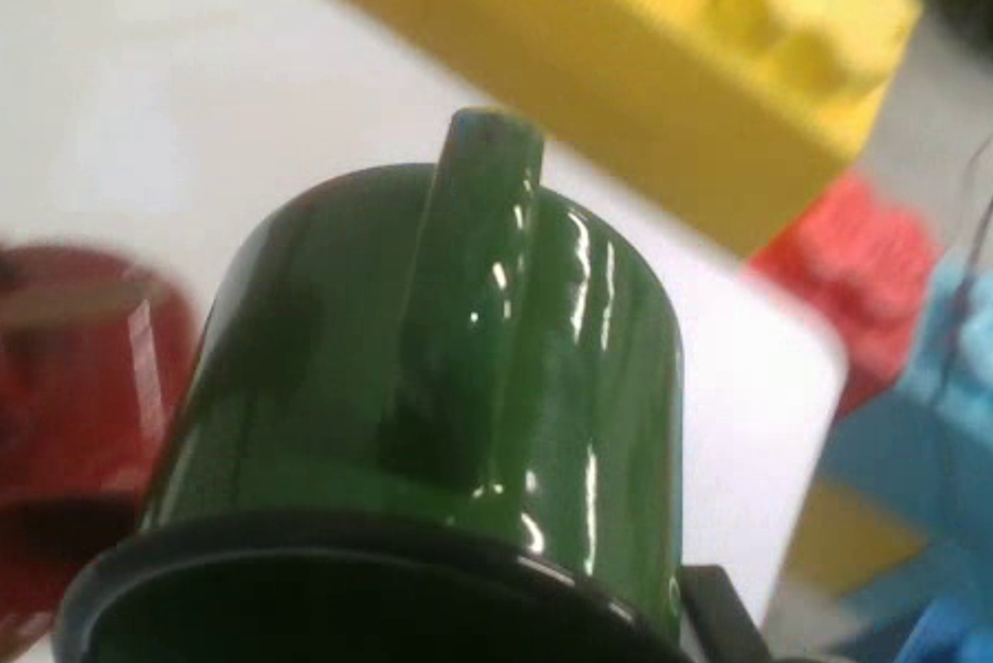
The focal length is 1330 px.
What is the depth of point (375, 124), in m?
0.611
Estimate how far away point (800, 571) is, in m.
1.238
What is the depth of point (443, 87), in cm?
63.8
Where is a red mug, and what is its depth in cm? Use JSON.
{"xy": [67, 344], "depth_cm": 36.9}
